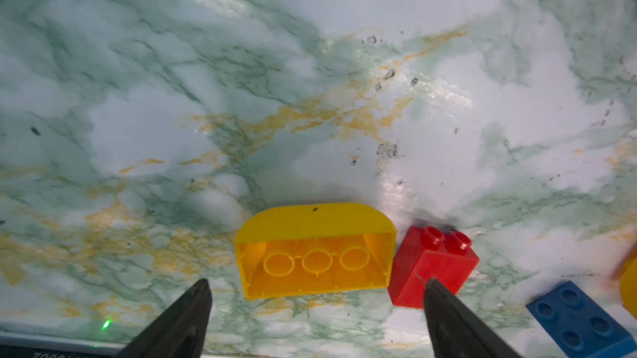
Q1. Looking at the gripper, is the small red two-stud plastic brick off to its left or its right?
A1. right

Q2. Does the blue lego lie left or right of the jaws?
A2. right

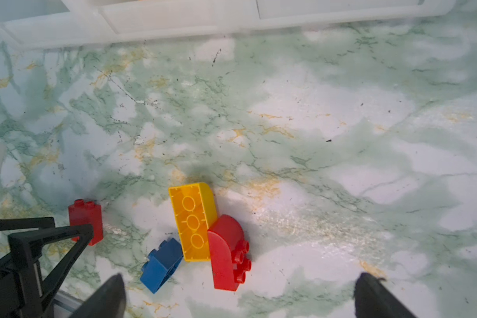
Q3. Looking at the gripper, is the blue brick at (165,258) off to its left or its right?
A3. left

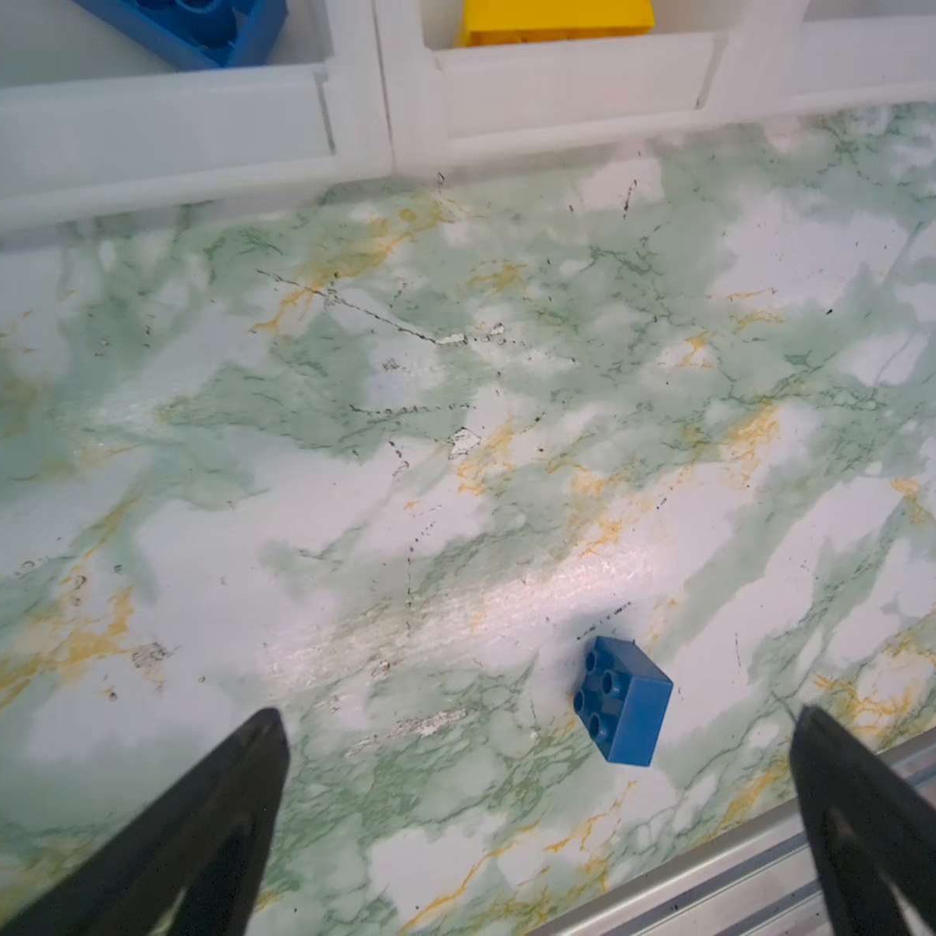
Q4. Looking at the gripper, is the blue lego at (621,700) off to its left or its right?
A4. right

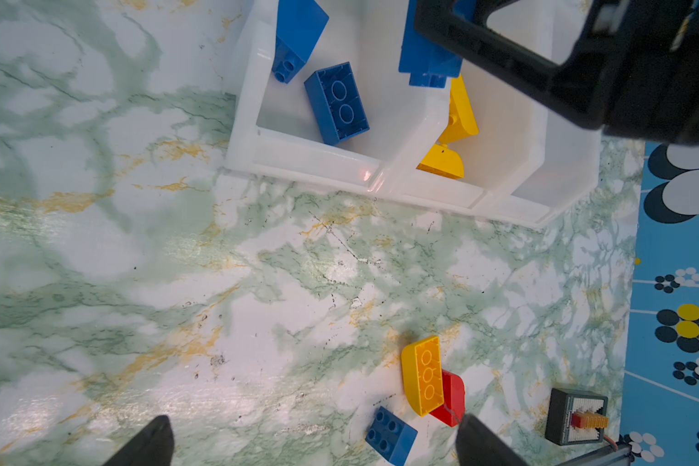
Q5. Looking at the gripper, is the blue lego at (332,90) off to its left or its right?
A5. right

